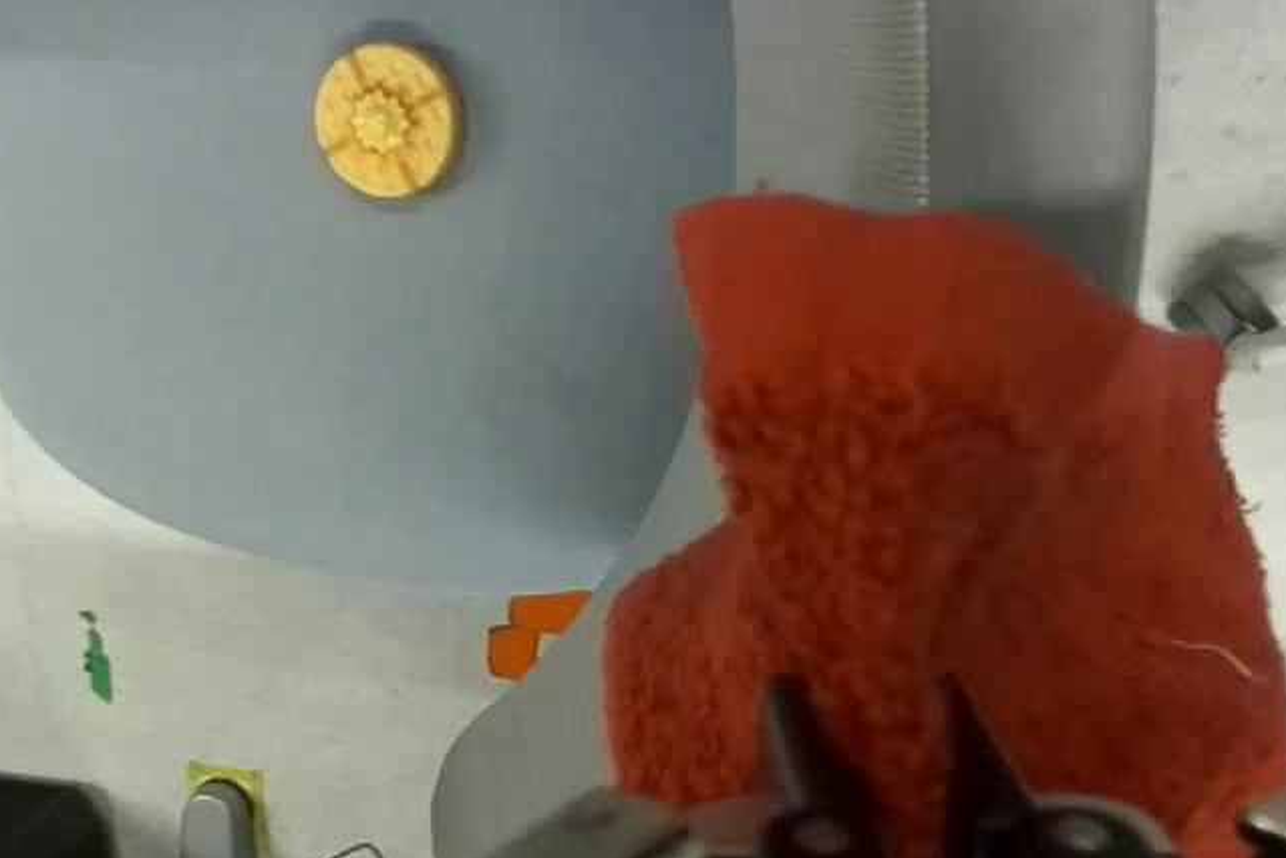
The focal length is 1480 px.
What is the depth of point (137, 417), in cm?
81.5
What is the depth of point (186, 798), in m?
1.474
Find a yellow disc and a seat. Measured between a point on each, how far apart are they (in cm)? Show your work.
Yellow disc: at (387, 123), depth ~ 71.2 cm
Seat: at (202, 365), depth ~ 79.4 cm
Gap across the image ~ 15.2 cm
Depth gap = 79.4 - 71.2 = 8.2 cm
Distance = sqrt(gap across the image**2 + depth gap**2) = sqrt(15.2**2 + 8.2**2) = 17.3 cm
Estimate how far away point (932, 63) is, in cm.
28.2
